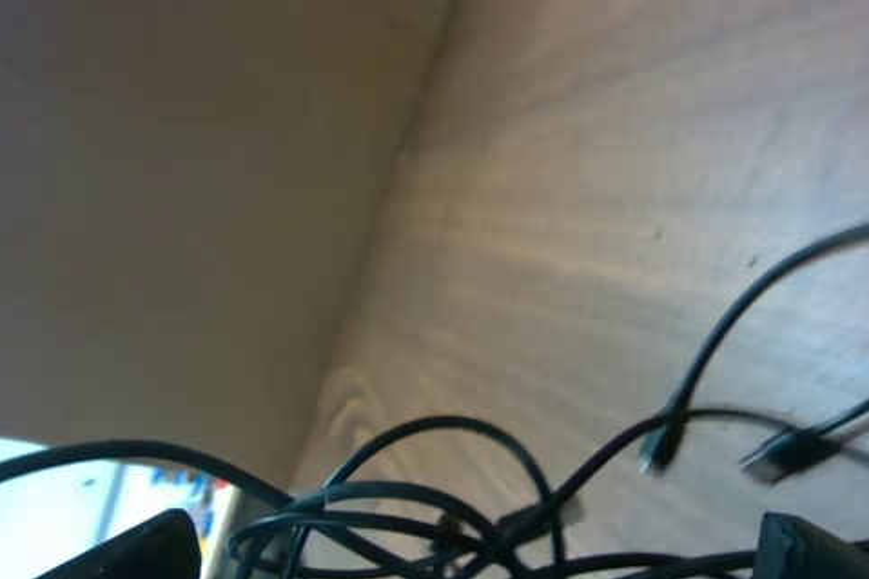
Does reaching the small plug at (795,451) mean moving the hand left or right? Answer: right
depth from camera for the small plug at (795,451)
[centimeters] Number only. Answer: 22.3
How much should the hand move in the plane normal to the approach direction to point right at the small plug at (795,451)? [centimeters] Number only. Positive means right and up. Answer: 11.7, -6.5
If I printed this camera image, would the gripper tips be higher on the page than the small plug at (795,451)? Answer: no
